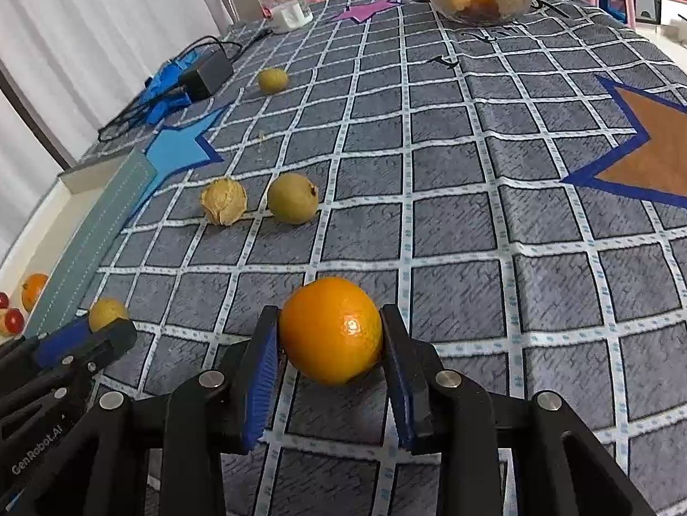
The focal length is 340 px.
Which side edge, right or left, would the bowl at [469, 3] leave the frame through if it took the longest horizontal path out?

left

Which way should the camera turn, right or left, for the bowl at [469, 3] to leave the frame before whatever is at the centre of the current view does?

left

